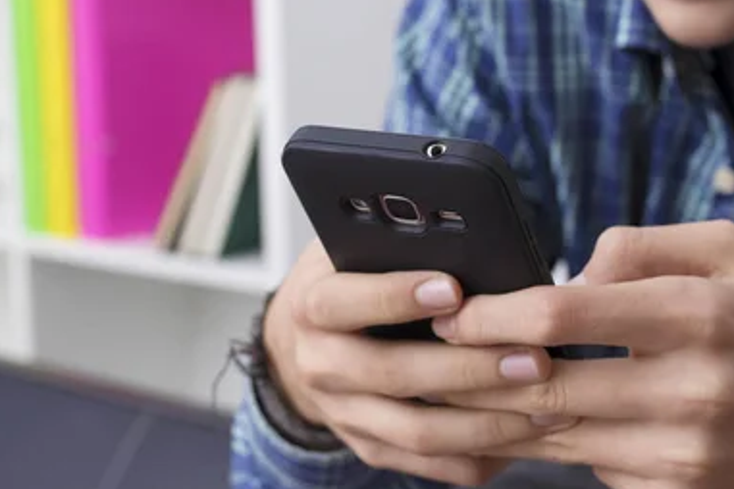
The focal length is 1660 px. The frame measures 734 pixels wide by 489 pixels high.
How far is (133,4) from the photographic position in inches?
68.6

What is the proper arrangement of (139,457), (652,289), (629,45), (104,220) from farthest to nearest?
(104,220)
(139,457)
(629,45)
(652,289)

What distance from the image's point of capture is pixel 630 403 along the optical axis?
2.60ft

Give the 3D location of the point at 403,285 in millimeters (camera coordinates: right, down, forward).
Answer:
(18, 20, 818)

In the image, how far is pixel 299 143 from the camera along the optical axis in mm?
776

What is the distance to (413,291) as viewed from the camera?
32.1 inches

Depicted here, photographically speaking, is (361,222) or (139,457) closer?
(361,222)

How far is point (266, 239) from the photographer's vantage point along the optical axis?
5.33 ft

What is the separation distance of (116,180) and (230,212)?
172mm

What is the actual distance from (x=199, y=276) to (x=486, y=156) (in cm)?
99

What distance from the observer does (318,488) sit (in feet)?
3.43

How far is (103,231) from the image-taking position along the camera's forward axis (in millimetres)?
1814

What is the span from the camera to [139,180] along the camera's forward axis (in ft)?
5.99

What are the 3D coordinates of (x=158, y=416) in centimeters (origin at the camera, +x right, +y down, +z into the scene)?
(-19, 15, 149)

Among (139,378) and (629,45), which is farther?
(139,378)

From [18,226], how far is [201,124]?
0.28m

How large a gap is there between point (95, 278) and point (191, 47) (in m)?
0.35

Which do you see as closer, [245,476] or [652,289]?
[652,289]

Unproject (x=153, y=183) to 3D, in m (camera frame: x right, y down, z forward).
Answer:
(-0.23, -0.07, 1.83)

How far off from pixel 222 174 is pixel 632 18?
70 centimetres

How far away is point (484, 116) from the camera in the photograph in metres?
1.15

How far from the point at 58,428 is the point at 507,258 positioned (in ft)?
2.75

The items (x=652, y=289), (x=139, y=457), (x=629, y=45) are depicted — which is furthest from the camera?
(x=139, y=457)
